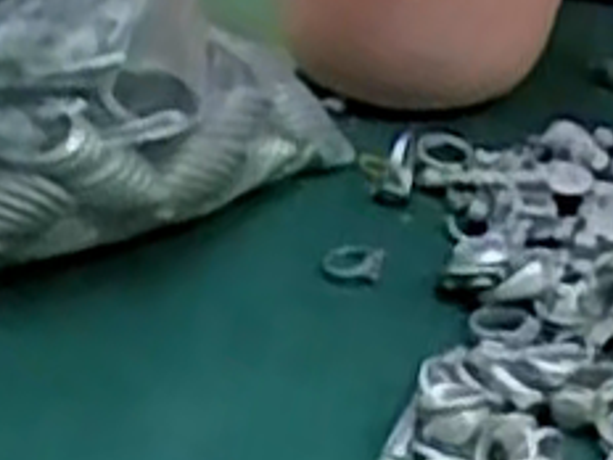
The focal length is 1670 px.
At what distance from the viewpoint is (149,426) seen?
50.3 centimetres

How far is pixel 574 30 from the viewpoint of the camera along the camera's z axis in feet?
2.523

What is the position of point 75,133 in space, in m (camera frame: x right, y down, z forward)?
(-0.072, -0.030, 0.530)

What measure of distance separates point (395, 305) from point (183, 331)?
73 millimetres

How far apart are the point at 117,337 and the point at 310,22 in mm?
209

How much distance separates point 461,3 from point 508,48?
3.4 cm

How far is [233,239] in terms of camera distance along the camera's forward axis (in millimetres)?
596

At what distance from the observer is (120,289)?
56.4 cm

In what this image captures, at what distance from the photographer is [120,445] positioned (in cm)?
49.8

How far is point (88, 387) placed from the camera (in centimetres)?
51.7

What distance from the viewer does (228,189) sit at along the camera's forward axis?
591mm

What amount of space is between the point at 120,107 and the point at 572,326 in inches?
6.39

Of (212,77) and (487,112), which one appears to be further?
(487,112)

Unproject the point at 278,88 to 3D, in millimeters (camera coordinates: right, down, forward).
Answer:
(-10, -52, 614)

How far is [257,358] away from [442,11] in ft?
0.599

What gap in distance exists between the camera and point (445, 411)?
481 mm

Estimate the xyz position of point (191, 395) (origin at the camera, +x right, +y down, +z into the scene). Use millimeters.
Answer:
(-35, 50, 514)

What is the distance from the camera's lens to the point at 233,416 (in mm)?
508

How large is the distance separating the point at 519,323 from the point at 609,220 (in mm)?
72

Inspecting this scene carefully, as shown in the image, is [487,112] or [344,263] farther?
[487,112]
